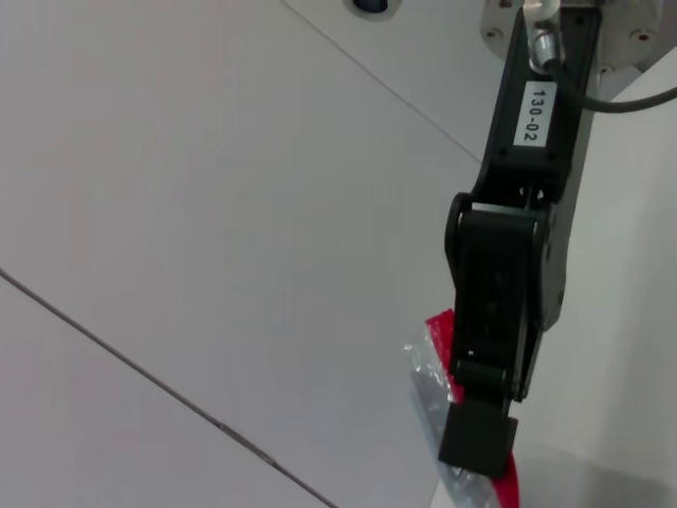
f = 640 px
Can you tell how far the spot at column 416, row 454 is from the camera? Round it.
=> 0.48 m
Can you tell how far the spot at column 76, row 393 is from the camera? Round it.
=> 0.39 m
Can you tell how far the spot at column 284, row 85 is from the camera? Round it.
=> 0.54 m
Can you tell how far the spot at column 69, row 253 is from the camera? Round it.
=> 0.41 m
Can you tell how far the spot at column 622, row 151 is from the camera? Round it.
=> 0.50 m
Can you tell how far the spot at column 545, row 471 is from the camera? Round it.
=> 0.36 m
